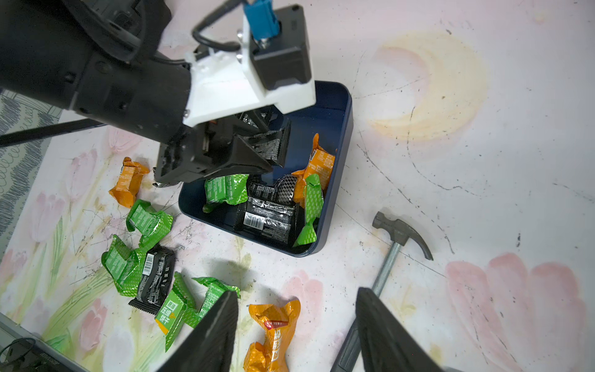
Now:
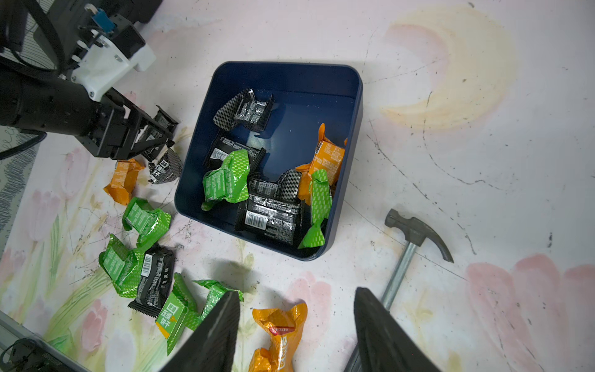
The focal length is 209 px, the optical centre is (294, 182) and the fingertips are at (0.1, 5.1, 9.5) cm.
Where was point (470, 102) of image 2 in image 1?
[448, 117]
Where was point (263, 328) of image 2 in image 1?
[259, 322]
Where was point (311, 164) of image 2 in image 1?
[306, 170]
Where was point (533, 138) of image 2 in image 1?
[503, 149]
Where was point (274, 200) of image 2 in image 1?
[271, 202]
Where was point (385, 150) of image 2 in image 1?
[373, 158]
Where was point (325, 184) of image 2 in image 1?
[317, 187]
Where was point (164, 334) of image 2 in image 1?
[163, 330]
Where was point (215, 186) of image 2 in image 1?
[217, 190]
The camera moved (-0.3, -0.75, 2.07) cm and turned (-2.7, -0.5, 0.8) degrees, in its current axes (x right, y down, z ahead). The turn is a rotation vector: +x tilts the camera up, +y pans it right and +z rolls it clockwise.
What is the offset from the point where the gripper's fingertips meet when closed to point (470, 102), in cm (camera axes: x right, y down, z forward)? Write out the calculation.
Same point in image 1: (448, 117)
Lens distortion: small
Without the rotation = (448, 117) rotated by (2.7, 0.5, -0.8) degrees = (452, 103)
Disparity in x = 452 - 470 = -18 px
Pixels from centre = 452 - 294 = 158 px
Depth = (focal length × move right - pixels from centre × move ahead) / disparity = (209 × (-0.3) - 158 × 2.07) / (-18) = (-62.7 - 327.06) / (-18) = -389.76 / (-18) = 21.7 cm
Right of the camera ≈ 18.4 cm
Down from the camera ≈ -7.8 cm
Offset = (right, down, depth) - fingertips = (18.4, -7.8, 21.7) - (0.1, 5.1, 9.5) = (18.3, -12.9, 12.2) cm
Would closing now pinch that exact spot? no
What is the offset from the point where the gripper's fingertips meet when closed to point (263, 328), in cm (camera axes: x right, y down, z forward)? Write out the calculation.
Same point in image 1: (259, 322)
Lens distortion: small
Without the rotation = (259, 322) rotated by (2.7, 0.5, -0.8) degrees = (264, 308)
Disparity in y = 308 - 328 = -20 px
Pixels from centre = 308 - 182 = 126 px
Depth = (focal length × move down - pixels from centre × move ahead) / disparity = (209 × (-0.75) - 126 × 2.07) / (-20) = (-156.75 - 260.82) / (-20) = -417.57 / (-20) = 20.9 cm
Right of the camera ≈ -3.1 cm
Down from the camera ≈ 13.6 cm
Offset = (right, down, depth) - fingertips = (-3.1, 13.6, 20.9) - (0.1, 5.1, 9.5) = (-3.2, 8.5, 11.4) cm
Would closing now pinch that exact spot? no
